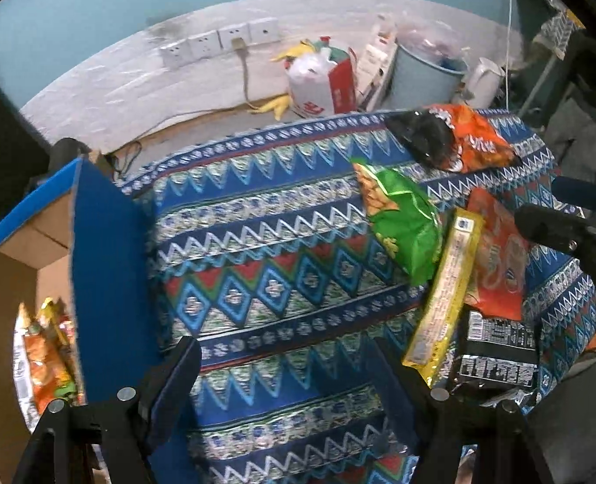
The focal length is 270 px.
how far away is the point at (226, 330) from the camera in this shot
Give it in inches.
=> 8.2 in
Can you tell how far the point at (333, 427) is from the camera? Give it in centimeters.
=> 18.3 cm
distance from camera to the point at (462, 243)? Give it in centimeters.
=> 22.2 cm
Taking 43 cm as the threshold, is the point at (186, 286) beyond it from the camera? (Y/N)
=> N
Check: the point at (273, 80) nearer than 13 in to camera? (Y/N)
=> N
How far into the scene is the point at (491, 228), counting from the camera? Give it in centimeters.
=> 24.6 cm
